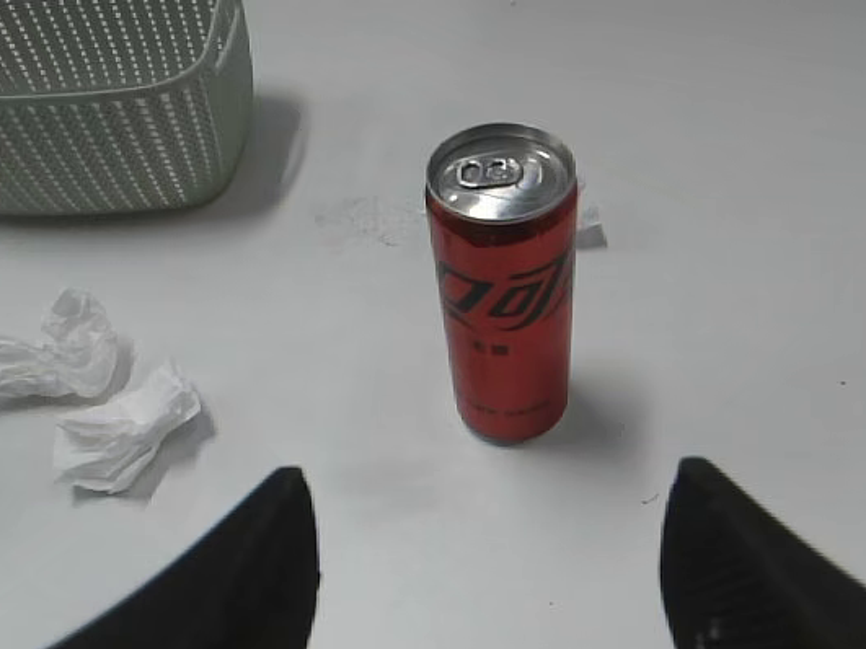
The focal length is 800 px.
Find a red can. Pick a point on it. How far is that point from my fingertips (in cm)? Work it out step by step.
Where the fingertips would meet: pixel (493, 529), depth ~ 12.1 cm
Red can: pixel (503, 180), depth ~ 28.1 cm
Ahead = object depth - fingertip depth = 28.1 - 12.1 = 16.0 cm
Right of the fingertips ~ 0.2 cm
Down from the fingertips ~ -8.9 cm
Distance = sqrt(ahead**2 + right**2 + down**2) = sqrt(16.0**2 + 0.2**2 + (-8.9)**2) = 18.3 cm
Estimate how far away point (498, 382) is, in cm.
34.1
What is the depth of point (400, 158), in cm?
52.1
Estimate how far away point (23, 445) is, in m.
0.394
